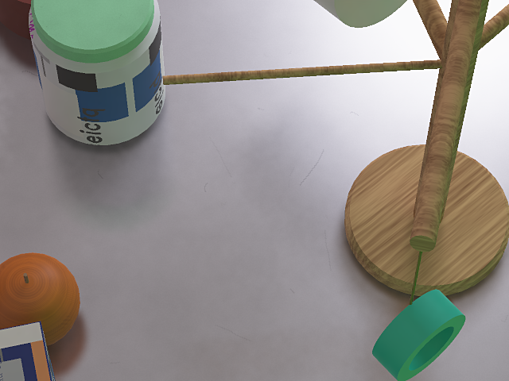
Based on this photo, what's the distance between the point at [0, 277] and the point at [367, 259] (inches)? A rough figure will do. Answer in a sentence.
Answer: From the point at [0, 277] to the point at [367, 259] it is 10 in.
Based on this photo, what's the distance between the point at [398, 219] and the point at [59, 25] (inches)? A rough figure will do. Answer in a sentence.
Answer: From the point at [398, 219] to the point at [59, 25] it is 10 in.
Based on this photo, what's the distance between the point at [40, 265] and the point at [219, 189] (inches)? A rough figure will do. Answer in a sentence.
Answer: From the point at [40, 265] to the point at [219, 189] it is 6 in.
